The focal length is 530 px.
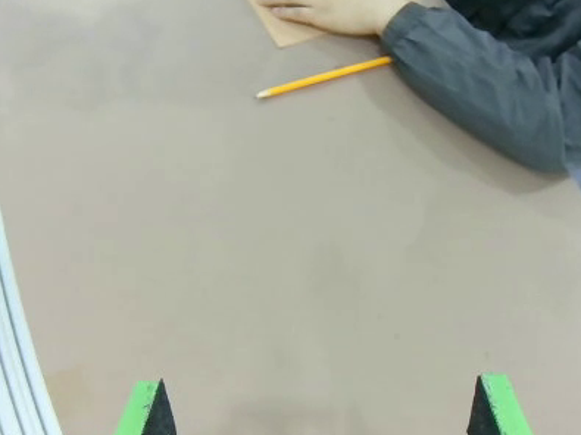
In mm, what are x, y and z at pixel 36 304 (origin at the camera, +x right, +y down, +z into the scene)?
(-248, 82, 474)

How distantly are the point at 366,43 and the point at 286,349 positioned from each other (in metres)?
0.37

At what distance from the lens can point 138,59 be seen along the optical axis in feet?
1.95

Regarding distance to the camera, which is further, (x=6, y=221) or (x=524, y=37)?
(x=524, y=37)

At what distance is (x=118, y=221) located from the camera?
20.16 inches

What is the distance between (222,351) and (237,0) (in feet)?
1.42

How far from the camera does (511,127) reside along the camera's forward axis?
50.5cm

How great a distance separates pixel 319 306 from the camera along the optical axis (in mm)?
484

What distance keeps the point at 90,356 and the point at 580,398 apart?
47.1 centimetres

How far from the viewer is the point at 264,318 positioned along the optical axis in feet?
1.57

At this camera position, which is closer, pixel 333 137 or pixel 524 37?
pixel 333 137

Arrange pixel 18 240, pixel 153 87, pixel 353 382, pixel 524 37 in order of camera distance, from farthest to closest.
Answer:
1. pixel 524 37
2. pixel 153 87
3. pixel 18 240
4. pixel 353 382

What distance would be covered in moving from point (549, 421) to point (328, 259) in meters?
0.27

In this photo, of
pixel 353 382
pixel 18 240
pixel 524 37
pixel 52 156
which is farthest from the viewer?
pixel 524 37

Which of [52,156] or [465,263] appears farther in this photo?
[52,156]

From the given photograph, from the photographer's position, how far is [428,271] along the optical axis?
1.642 feet

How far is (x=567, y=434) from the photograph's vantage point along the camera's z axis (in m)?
0.44

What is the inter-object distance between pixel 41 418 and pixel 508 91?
2.071 feet

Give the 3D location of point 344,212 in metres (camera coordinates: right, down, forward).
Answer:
(0.053, -0.005, 0.523)

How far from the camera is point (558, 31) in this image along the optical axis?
562 mm

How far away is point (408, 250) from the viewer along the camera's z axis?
20.02 inches

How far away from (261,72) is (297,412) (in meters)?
0.37

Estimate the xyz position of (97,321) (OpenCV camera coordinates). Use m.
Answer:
(-0.181, 0.095, 0.471)
